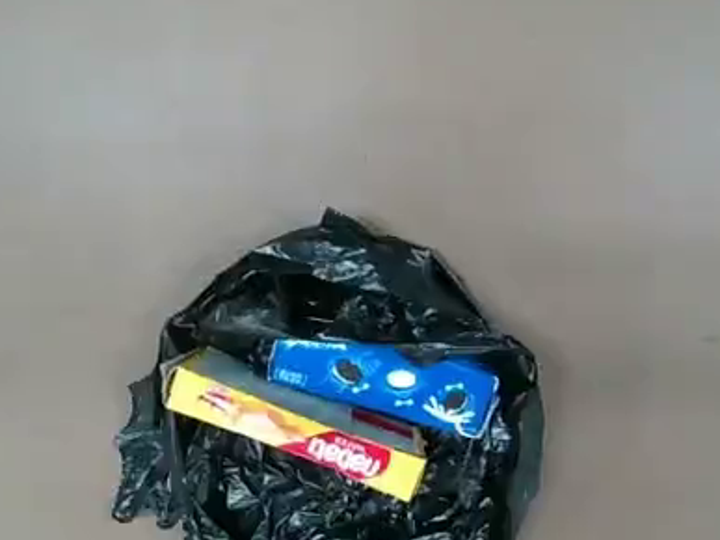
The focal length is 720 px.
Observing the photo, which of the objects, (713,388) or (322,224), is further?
(713,388)

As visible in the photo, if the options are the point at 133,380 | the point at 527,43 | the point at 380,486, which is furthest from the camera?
the point at 133,380

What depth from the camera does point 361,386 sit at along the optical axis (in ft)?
1.823

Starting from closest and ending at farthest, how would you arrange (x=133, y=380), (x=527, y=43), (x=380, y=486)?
(x=380, y=486), (x=527, y=43), (x=133, y=380)

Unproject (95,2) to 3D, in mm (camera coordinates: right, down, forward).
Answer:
(-204, -205, 589)

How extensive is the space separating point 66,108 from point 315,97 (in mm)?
200

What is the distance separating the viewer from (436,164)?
1.944 feet

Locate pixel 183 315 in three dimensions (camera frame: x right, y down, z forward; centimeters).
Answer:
(-13.7, 3.7, 56.9)

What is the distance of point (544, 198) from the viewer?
1.944 ft

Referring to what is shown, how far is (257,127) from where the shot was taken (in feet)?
1.953

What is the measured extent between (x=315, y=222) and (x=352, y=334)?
12.4 centimetres

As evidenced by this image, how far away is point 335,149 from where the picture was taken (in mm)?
594

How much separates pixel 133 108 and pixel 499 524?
45.3 centimetres

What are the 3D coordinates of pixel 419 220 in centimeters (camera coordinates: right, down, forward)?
(4.9, -3.9, 59.9)

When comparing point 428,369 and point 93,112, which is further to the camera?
point 93,112

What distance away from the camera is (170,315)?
61.8 cm

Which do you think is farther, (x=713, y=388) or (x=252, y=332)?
(x=713, y=388)

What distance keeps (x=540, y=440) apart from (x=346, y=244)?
0.712 feet

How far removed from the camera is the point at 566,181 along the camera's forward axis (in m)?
0.590

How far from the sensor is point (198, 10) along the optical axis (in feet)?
1.924

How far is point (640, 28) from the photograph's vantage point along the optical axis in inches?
22.53

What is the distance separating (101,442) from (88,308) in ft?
0.396

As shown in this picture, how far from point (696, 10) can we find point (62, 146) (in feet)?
1.683
